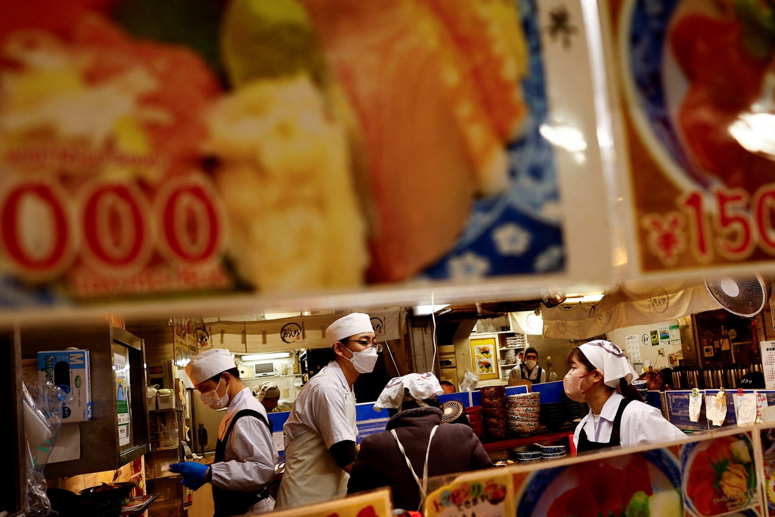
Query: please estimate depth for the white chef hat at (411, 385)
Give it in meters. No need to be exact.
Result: Approximately 2.49 m.
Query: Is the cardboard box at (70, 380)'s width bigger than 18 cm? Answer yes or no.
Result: no
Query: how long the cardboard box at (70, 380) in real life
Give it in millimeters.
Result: That's around 239 mm.
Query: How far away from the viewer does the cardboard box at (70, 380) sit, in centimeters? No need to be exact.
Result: Close to 216 cm.
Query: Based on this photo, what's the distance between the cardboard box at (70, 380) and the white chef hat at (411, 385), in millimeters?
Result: Straight line: 1130 mm.
